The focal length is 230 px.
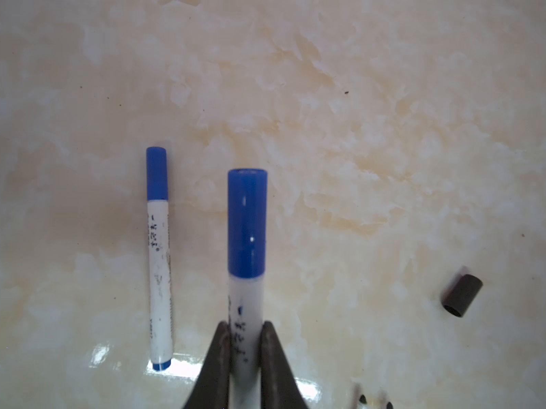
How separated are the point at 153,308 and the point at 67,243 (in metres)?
0.071

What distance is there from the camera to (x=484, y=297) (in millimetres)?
236

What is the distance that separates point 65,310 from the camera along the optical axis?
134 mm

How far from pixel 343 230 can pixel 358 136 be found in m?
0.077

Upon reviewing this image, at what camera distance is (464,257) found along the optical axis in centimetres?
23.2

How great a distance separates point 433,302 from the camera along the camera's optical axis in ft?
0.719

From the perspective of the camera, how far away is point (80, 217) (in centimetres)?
14.0

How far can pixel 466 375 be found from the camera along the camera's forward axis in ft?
0.735

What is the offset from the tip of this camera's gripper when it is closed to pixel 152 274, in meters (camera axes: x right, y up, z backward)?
(-0.066, 0.008, -0.048)

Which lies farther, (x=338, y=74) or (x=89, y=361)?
(x=338, y=74)

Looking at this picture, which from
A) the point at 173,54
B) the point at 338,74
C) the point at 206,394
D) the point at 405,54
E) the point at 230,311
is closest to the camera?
the point at 206,394

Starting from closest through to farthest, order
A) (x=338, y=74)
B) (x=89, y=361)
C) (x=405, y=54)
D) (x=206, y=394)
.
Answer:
1. (x=206, y=394)
2. (x=89, y=361)
3. (x=338, y=74)
4. (x=405, y=54)

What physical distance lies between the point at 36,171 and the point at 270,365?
182 mm

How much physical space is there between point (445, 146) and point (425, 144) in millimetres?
21

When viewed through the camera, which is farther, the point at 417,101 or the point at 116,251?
the point at 417,101

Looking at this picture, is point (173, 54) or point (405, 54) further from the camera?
point (405, 54)

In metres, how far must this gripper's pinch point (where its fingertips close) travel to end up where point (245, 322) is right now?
0.019

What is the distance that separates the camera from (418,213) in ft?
0.723

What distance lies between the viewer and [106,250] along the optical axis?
144 millimetres

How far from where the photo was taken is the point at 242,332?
7.9cm

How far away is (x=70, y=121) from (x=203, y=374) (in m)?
0.174

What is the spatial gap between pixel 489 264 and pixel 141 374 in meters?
0.308

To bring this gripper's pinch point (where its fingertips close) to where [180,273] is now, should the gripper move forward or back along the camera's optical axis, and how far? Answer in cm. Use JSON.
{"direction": "forward", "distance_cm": 6.5}

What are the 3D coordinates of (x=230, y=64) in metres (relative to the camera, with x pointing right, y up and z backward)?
(-0.034, 0.103, -0.178)

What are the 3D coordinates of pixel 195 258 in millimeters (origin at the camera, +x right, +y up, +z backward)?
(-57, -37, -162)

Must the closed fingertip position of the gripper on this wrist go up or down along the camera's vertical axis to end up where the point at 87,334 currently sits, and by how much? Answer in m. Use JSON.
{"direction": "down", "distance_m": 0.031}

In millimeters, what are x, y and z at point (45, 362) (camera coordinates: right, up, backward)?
(-146, -95, -129)
